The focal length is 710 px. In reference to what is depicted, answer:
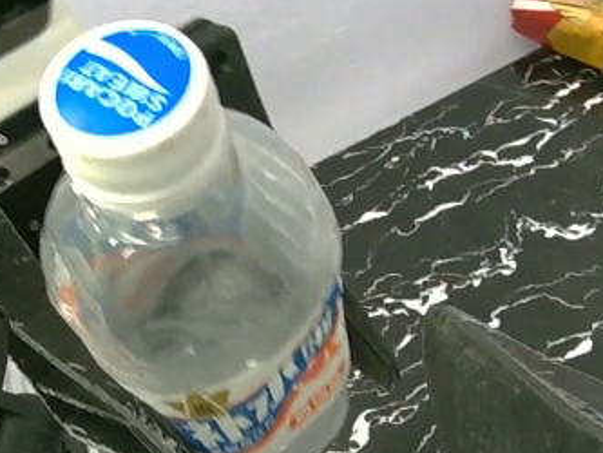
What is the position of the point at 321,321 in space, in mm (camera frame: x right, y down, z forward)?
(4, 22, 164)

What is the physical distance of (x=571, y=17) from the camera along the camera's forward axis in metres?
0.79

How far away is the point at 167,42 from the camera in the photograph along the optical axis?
12.2cm

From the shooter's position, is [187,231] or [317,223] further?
[317,223]

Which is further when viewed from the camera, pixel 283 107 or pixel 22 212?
pixel 283 107

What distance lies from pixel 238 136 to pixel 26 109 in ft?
0.31

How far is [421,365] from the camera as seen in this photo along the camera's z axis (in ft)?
2.04

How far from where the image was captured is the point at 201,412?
6.51 inches

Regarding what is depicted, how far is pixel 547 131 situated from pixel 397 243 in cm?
20.6

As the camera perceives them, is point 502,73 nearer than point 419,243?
No

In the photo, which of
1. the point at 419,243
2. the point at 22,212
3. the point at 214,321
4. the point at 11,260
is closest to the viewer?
the point at 214,321

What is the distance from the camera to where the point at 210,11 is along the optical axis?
70.9cm

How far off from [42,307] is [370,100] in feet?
2.27

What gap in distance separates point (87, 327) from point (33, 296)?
4.8cm

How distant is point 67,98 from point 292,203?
2.13 inches

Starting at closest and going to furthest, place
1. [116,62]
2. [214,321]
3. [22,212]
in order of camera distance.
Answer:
1. [116,62]
2. [214,321]
3. [22,212]

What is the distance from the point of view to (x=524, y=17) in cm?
84.4

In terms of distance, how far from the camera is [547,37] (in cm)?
83.2

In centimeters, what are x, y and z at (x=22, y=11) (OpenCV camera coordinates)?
(-7.5, -5.8, 18.5)

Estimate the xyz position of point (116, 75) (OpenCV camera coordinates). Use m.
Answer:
(-0.032, -0.026, 0.119)

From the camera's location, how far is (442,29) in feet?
2.76

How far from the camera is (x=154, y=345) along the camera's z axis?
15.2 cm

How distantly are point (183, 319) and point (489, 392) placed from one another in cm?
6.5
